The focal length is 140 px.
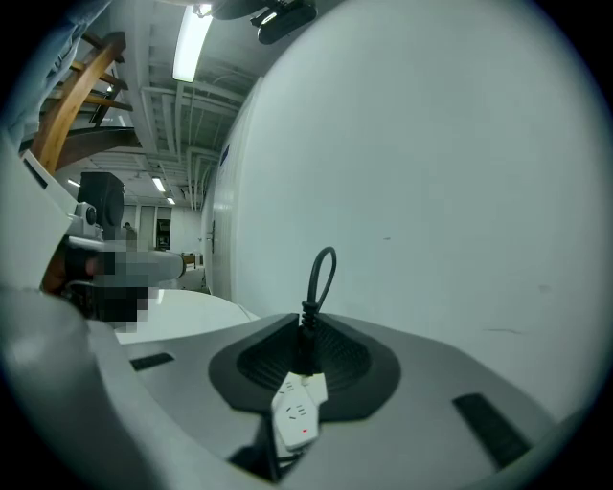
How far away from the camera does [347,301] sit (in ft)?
0.61

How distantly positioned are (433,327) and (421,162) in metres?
0.17

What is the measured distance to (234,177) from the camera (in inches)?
28.63

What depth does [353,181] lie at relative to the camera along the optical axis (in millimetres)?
188

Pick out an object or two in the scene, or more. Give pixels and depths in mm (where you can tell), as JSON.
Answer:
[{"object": "strip", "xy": [294, 412]}, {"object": "black plug", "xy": [306, 345], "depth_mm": 95}]

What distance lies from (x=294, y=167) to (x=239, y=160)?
22.85 inches

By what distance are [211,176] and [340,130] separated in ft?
7.04

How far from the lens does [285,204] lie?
12.39 inches

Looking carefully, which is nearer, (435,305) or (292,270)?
(435,305)

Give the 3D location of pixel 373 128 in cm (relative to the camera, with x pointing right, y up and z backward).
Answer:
(9.1, 16.4, -16.4)

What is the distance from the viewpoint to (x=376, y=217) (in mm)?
162

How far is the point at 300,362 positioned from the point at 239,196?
66.8 centimetres

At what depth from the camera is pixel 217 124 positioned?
981mm

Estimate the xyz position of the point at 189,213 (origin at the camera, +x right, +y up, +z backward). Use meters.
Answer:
(-2.842, 0.720, -2.848)

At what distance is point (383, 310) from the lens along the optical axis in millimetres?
148

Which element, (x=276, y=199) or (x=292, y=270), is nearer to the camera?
(x=292, y=270)

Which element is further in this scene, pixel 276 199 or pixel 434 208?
pixel 276 199

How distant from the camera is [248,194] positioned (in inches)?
20.53
